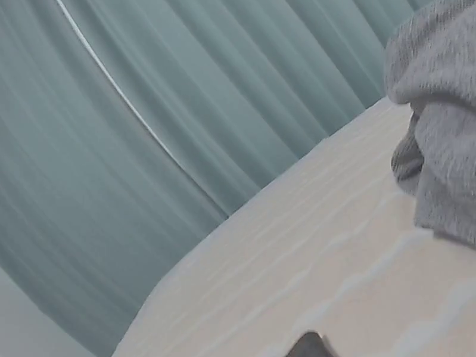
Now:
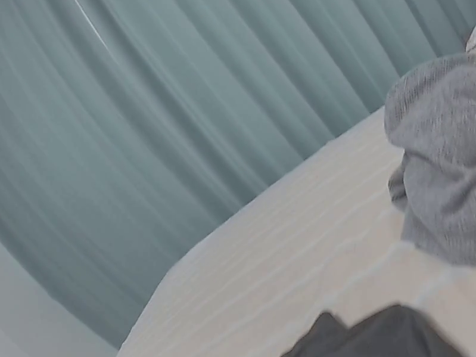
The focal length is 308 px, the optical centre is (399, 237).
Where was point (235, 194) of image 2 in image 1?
[226, 203]
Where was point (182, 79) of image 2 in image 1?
[170, 81]
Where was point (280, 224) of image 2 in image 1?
[267, 226]
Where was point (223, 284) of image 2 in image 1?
[202, 296]
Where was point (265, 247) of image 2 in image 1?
[249, 251]
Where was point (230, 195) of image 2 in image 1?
[220, 204]
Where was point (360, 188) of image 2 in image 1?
[357, 177]
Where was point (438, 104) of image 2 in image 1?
[458, 38]
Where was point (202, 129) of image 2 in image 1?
[192, 133]
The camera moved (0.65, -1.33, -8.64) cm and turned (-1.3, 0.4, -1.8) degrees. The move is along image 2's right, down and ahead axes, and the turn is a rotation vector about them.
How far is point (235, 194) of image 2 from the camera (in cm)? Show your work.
Match in image 1: (226, 203)
Lens distortion: too large to triangulate
Estimated depth ≈ 140.2 cm
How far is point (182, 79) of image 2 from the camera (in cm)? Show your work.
Match in image 1: (170, 81)
Lens distortion: too large to triangulate
Estimated depth ≈ 110.0 cm
